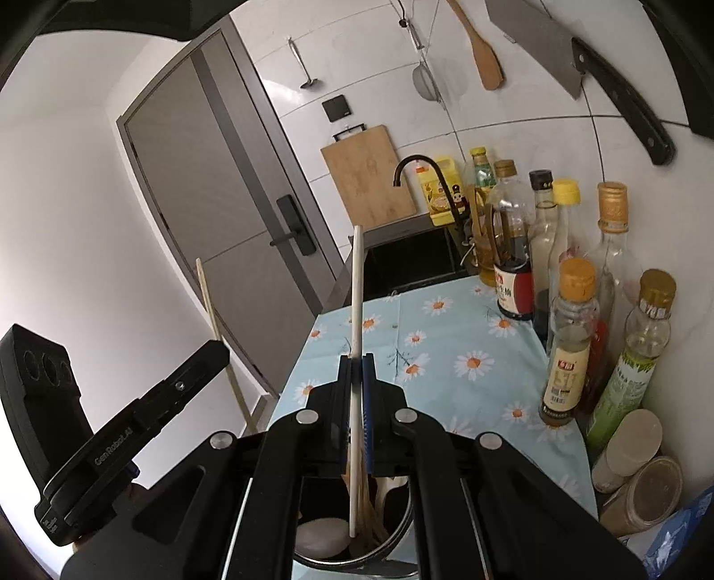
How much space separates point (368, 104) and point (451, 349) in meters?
0.874

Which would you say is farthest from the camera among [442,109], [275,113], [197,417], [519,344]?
[197,417]

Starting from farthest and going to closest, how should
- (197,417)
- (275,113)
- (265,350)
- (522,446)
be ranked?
(265,350)
(197,417)
(275,113)
(522,446)

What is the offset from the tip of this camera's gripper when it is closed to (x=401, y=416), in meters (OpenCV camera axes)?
(0.013, 0.001, -0.052)

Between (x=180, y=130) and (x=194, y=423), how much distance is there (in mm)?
1548

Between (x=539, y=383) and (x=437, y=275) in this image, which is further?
(x=437, y=275)

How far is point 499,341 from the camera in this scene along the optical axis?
0.394 metres

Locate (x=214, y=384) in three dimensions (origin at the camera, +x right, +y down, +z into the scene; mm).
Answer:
(-856, 547, 1465)

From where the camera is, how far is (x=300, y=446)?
0.225 ft

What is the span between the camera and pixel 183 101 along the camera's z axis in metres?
0.861

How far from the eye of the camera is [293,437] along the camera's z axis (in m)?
0.068

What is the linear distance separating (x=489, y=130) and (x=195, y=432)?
71.37 inches

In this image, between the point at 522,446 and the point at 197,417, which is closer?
the point at 522,446

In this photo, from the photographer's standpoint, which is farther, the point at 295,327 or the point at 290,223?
the point at 295,327

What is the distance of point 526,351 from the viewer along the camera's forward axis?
348mm

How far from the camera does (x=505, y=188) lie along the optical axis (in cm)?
33.7

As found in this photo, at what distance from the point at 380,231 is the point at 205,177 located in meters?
0.865

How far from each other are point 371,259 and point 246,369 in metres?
1.237

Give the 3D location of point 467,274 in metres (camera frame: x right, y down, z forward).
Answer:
(0.270, -0.052, 0.615)

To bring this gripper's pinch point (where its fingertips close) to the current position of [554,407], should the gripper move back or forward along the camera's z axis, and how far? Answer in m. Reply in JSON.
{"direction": "forward", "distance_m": 0.091}

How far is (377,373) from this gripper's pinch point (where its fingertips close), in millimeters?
338

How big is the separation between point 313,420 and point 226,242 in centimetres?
135.2

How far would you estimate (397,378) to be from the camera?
423 mm

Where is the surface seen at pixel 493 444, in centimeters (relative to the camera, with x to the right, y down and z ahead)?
(3.9, 4.2, 6.1)

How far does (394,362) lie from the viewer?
456 millimetres

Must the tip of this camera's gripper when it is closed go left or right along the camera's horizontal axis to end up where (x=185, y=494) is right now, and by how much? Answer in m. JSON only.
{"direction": "left", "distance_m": 0.044}

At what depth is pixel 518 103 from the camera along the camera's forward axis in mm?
279
